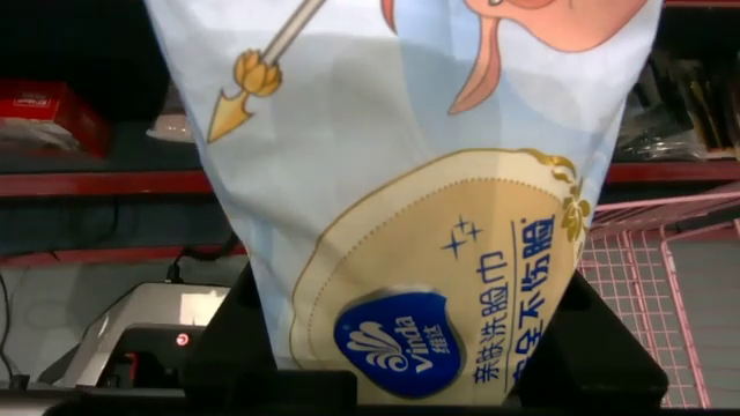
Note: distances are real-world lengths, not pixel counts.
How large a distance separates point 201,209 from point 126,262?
26.6cm

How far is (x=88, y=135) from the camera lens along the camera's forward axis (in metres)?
0.59

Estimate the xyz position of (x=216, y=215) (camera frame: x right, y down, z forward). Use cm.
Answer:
(-41.0, 1.8, 101.2)

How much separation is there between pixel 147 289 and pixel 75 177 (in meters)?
0.35

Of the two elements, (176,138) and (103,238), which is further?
(103,238)

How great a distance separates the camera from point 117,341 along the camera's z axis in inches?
33.62

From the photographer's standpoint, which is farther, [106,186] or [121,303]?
[121,303]

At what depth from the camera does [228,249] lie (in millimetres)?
997

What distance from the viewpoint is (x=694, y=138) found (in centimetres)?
72.0

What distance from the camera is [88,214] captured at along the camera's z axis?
988 millimetres

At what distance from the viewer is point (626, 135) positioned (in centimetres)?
70.0

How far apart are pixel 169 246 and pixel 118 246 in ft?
0.43

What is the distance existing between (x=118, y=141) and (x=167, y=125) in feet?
0.31

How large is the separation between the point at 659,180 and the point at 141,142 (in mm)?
991

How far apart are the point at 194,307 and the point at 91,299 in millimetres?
371

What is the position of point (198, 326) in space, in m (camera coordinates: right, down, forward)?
(-0.394, 0.271, 0.864)

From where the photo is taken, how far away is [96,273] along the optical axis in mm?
1027

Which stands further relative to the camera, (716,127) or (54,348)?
(54,348)

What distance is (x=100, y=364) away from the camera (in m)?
0.84

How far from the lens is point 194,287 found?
893mm

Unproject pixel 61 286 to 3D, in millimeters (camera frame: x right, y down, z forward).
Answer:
(-836, 210, 1017)
